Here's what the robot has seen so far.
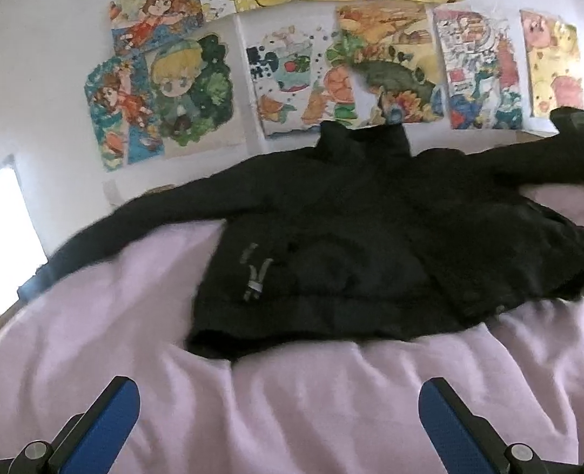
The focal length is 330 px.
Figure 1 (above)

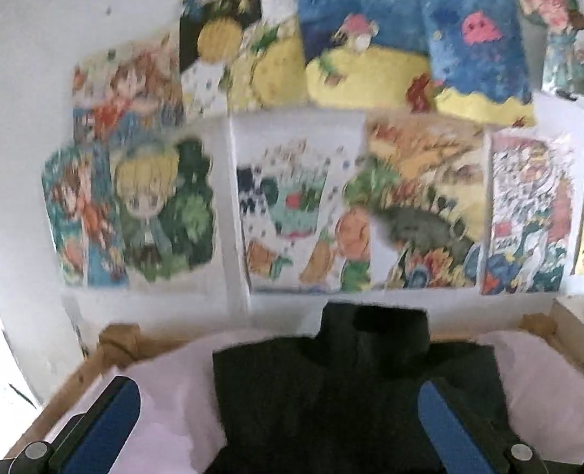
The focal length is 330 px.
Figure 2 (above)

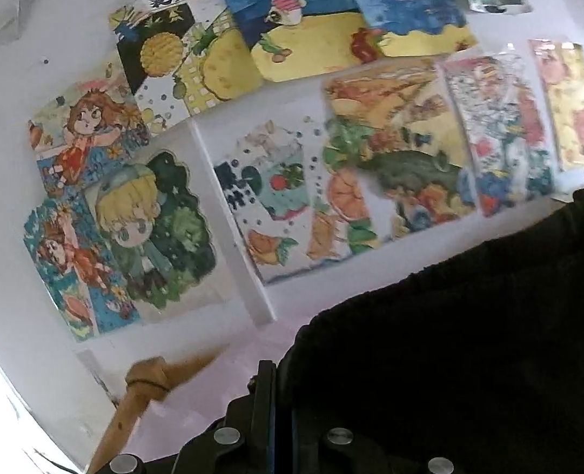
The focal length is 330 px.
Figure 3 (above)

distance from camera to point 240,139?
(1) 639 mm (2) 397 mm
1
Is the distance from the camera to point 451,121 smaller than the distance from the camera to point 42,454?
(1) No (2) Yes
2
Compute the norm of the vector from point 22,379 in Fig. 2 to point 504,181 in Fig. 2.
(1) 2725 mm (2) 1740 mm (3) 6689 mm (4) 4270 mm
2
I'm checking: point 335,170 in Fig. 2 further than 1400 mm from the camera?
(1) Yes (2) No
2
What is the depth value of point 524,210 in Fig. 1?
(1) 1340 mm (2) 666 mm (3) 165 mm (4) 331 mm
4
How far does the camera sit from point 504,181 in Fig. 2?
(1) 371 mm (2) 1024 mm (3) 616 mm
3
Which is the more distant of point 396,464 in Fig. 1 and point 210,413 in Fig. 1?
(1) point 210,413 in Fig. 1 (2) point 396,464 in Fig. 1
1
